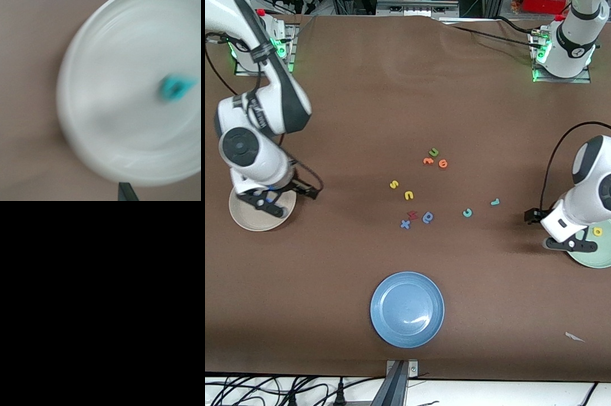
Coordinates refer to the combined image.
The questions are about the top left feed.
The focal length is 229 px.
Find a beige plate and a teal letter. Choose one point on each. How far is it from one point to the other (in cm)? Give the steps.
Beige plate: at (115, 51), depth ≈ 22.4 cm
Teal letter: at (175, 87), depth ≈ 23.6 cm
Offset across the image ≈ 7.4 cm
Depth offset = 23.6 - 22.4 = 1.2 cm
Distance = sqrt(offset across the image^2 + depth offset^2) = sqrt(7.4^2 + 1.2^2) = 7.5 cm
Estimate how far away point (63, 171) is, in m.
0.258
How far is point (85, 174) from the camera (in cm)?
26.1
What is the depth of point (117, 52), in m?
0.225
